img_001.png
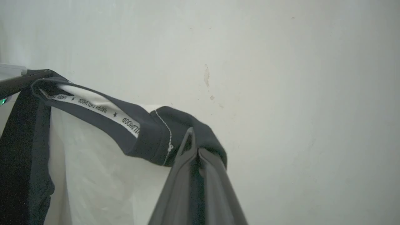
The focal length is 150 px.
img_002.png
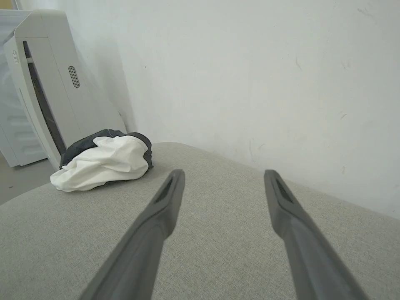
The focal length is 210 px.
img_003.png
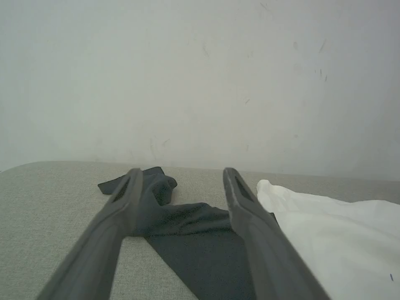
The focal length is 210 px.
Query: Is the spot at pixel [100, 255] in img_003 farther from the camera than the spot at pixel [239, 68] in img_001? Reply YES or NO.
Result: NO.
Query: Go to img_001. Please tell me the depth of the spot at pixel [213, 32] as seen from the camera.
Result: 17.3 inches.
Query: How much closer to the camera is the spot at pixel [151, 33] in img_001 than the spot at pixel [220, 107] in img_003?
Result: 4.0 inches.
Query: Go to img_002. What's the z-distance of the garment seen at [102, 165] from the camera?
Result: 16.8 inches.
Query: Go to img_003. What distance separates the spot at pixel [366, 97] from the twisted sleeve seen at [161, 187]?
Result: 22.8 inches.
